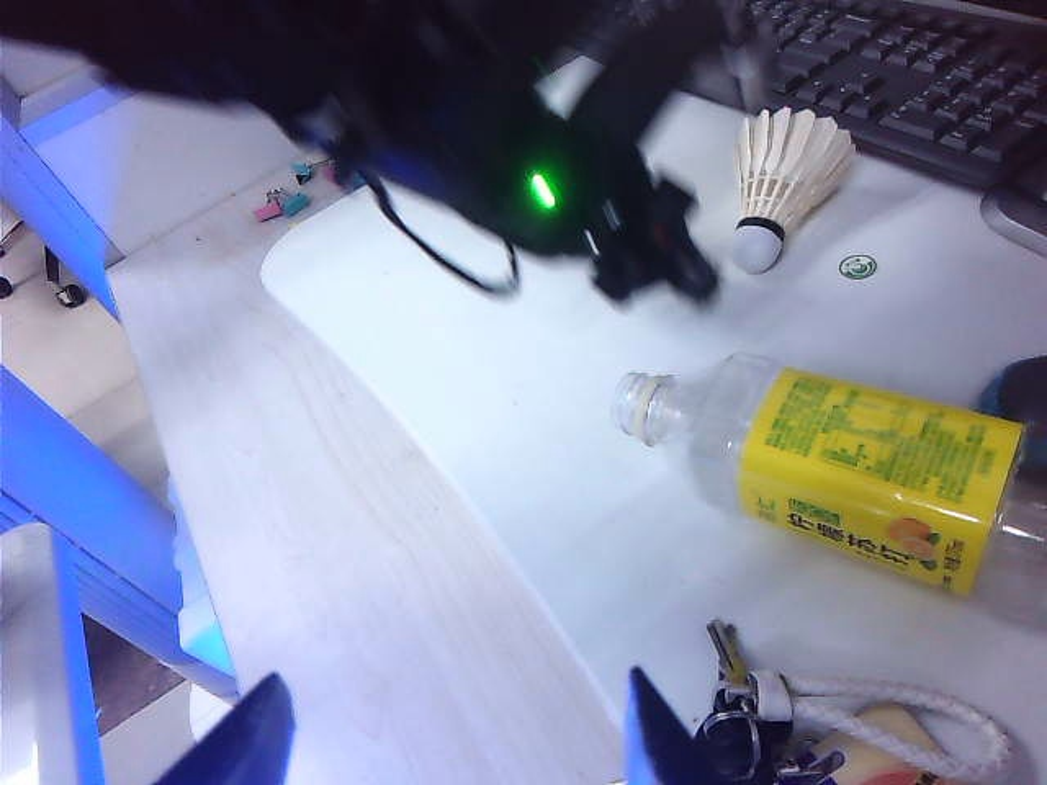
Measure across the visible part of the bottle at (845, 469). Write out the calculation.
Real size: about 6.1 cm
Edges: (819, 540), (876, 390)
Apparent size = sqrt((876 - 819)^2 + (540 - 390)^2) = 160 px
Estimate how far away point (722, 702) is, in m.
0.261
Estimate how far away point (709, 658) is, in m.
0.290
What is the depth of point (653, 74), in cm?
27.6
